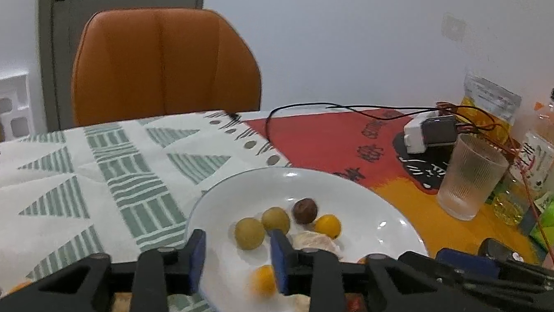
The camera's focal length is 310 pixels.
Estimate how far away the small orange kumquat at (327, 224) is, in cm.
27.7
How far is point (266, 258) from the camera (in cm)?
24.9
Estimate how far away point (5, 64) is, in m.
1.122
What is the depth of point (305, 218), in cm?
27.8
